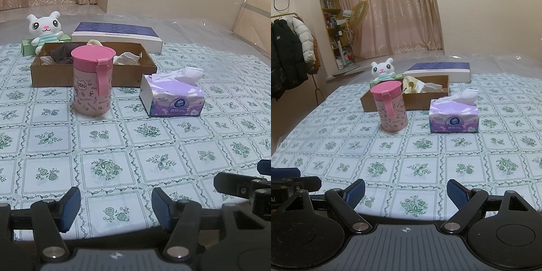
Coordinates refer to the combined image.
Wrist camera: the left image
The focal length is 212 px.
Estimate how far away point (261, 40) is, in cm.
133.9
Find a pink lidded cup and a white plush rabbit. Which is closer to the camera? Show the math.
Pink lidded cup: at (93, 82), depth ≈ 41.4 cm
White plush rabbit: at (44, 29), depth ≈ 65.2 cm
Depths: 41.4 < 65.2
Answer: pink lidded cup
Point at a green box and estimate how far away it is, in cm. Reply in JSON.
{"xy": [28, 45], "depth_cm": 68.7}
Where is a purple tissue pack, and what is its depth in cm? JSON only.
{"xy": [174, 96], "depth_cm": 45.1}
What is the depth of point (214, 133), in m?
0.451
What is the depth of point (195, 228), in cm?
7.1
